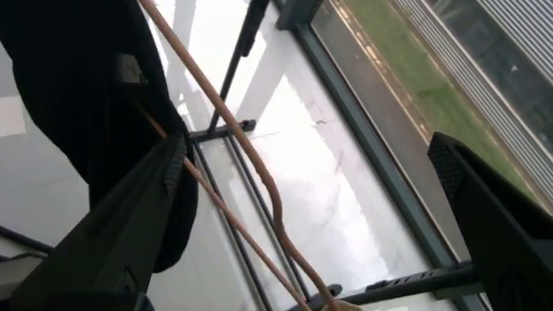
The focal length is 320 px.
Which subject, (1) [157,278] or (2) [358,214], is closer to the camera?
(1) [157,278]

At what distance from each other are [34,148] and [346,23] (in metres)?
1.409

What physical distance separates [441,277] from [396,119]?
1042mm

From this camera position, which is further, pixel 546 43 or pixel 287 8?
pixel 287 8

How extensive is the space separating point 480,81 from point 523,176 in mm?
358

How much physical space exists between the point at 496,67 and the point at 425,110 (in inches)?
12.48

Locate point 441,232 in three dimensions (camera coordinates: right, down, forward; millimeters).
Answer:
(725, 337, 1403)

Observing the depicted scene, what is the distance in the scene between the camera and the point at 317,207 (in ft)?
4.347

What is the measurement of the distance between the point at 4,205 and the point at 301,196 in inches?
38.41

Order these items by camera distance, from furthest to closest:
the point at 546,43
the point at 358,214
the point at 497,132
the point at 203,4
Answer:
the point at 203,4
the point at 358,214
the point at 497,132
the point at 546,43

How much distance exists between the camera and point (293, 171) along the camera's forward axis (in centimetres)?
136.9

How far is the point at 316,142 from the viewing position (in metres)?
1.487

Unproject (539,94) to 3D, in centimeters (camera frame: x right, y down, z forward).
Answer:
(83.1, -19.1, 98.7)

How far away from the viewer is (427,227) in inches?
55.30

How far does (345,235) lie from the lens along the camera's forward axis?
4.284ft

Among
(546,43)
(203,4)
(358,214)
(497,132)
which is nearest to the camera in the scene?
(546,43)

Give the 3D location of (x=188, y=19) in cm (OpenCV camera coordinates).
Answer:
(-43.1, -67.0, 157.1)

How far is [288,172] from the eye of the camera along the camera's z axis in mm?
1356

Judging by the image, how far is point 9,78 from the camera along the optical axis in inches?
43.71

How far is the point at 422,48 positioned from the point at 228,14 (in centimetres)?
99.3

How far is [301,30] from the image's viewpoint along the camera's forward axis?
1.782m

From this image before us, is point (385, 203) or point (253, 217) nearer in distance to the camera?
point (253, 217)

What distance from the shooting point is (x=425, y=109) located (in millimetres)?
1334
